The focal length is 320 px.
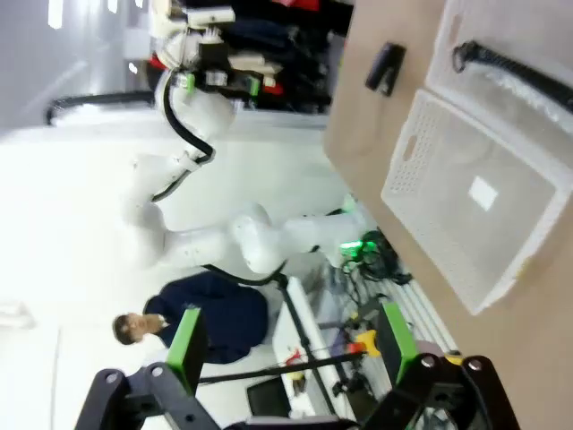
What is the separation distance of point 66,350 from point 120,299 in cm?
71.4

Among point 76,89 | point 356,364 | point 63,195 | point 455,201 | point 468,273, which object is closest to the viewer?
point 468,273

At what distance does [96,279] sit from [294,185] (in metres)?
1.572

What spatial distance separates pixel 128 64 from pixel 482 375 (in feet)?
15.741

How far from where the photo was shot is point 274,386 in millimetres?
2365

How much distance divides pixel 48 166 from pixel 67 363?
1.584 metres

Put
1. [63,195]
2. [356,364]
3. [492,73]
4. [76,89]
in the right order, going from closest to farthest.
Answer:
[492,73], [356,364], [63,195], [76,89]

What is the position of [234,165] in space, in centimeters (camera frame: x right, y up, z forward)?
(-32.1, 32.4, 190.6)

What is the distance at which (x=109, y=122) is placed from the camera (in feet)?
5.959

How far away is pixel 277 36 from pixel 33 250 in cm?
210.7

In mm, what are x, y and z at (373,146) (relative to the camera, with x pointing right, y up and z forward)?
(198, 169, 724)

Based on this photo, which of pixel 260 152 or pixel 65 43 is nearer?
pixel 260 152

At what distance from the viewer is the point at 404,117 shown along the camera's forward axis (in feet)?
2.011

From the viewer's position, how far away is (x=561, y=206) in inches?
11.78

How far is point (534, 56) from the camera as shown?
1.017 ft

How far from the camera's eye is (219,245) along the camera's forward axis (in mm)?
873

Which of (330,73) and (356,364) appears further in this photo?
(330,73)

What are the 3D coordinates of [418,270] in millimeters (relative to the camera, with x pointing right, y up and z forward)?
(254, -100, 596)

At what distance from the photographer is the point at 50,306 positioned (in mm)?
2082

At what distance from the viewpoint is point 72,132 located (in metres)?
1.601

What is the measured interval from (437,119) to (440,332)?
1.635 ft

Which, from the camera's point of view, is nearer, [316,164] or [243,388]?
[316,164]

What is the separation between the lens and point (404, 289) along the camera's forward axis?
33.09 inches
